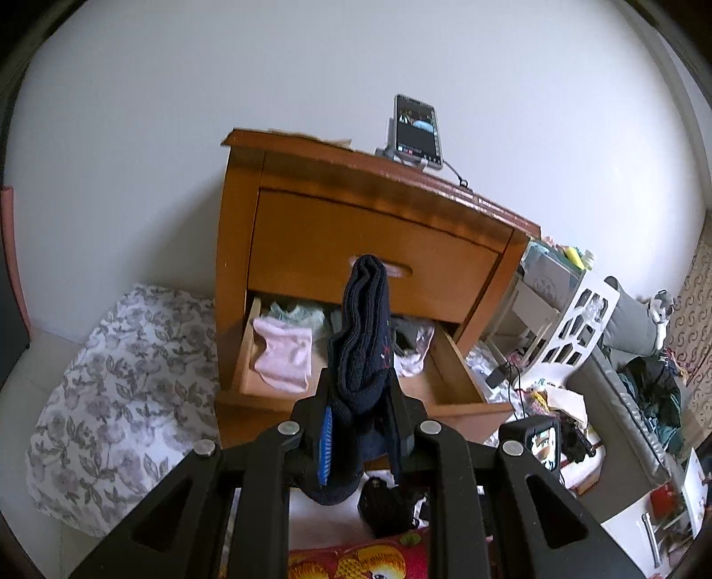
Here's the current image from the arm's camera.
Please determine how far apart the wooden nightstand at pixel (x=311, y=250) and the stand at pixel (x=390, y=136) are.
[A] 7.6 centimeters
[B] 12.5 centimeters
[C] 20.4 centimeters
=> C
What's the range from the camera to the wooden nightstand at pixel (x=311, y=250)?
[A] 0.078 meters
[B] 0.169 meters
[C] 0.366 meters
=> C
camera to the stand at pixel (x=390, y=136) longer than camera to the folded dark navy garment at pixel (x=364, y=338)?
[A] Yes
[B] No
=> A
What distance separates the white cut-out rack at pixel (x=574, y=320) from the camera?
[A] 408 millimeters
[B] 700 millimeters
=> B
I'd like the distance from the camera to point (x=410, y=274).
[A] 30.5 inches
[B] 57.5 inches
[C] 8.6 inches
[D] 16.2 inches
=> D
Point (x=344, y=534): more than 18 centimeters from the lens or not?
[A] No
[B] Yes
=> B
